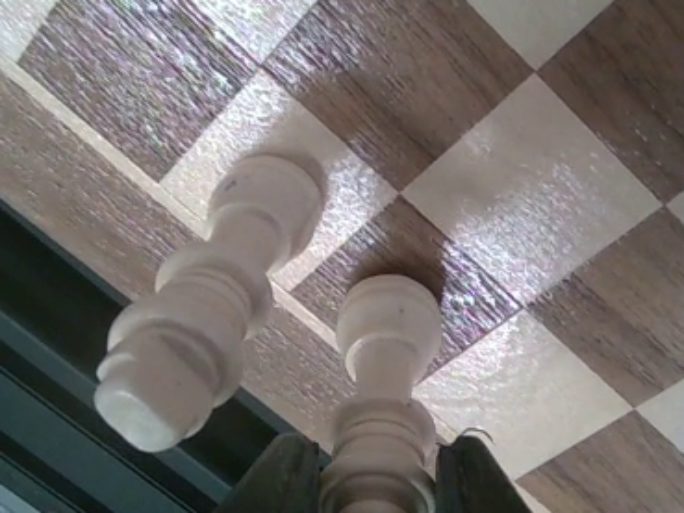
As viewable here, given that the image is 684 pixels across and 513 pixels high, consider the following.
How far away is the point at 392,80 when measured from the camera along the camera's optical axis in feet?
0.368

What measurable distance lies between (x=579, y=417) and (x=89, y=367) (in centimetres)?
12.6

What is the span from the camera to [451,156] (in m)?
0.117

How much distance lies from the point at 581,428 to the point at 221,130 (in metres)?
0.088

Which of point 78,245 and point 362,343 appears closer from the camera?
point 362,343

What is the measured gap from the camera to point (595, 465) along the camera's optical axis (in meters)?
0.144

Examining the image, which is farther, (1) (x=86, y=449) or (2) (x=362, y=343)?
(1) (x=86, y=449)

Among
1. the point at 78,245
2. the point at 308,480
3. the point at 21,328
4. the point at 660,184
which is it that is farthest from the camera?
the point at 21,328

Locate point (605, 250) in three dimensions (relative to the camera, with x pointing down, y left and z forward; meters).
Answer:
(-0.001, -0.044, 0.120)

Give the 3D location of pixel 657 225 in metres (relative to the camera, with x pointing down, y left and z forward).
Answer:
(-0.005, -0.051, 0.116)

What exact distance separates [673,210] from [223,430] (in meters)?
0.140

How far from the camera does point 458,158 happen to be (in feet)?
0.382

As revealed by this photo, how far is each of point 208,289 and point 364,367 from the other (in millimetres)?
31

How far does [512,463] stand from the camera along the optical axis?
14.8 centimetres

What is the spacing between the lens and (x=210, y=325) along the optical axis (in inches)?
3.45

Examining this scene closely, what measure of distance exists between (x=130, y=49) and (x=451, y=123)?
0.175 ft

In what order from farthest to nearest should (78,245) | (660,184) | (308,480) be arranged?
(78,245) → (660,184) → (308,480)

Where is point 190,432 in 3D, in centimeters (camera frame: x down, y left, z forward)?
(2.0, 1.7, 8.5)

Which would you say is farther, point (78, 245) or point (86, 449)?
point (86, 449)

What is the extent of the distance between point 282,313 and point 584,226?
5.8 cm

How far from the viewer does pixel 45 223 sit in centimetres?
13.9

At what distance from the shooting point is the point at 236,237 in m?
0.108

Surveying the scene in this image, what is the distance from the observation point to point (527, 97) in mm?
109
